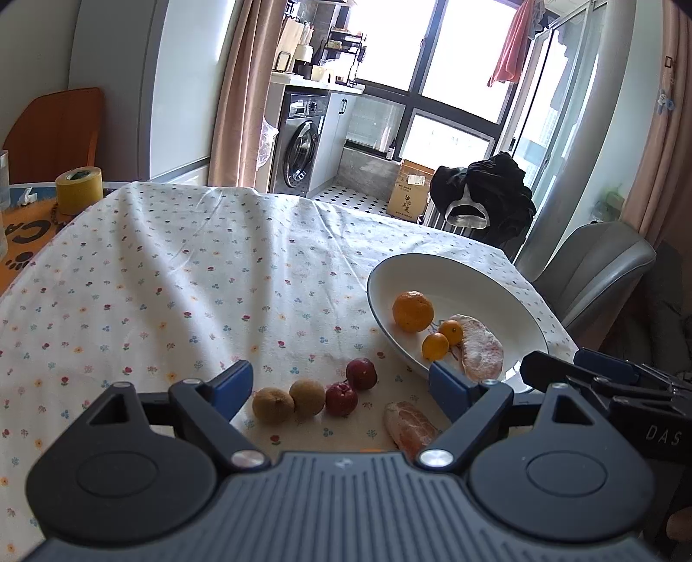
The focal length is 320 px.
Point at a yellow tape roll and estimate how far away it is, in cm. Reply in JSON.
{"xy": [80, 186], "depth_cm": 32.4}
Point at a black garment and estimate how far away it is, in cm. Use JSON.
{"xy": [496, 180], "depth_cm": 108.7}
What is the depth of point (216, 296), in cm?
29.1
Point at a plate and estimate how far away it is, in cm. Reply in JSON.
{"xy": [457, 289], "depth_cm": 37.1}
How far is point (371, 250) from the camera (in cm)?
43.4
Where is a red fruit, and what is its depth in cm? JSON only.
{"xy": [340, 397], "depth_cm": 21.6}
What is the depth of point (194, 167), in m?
1.014
